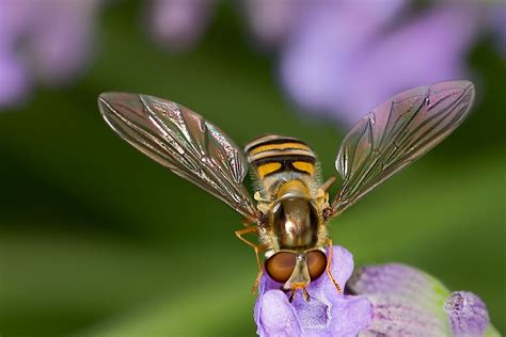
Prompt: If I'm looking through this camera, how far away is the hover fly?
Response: 8 centimeters

